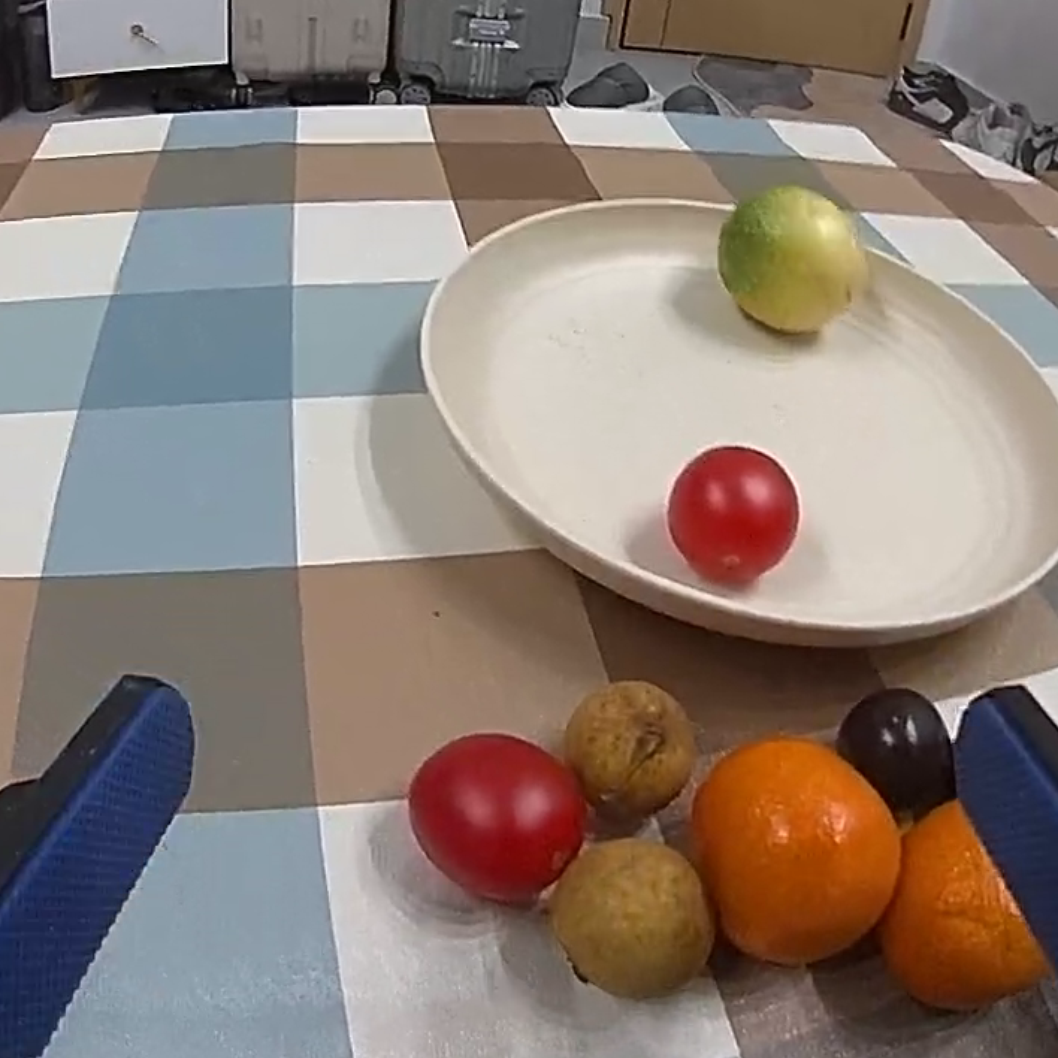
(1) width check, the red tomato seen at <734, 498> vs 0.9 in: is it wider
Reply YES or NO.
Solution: YES.
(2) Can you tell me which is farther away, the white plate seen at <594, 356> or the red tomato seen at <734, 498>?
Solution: white plate
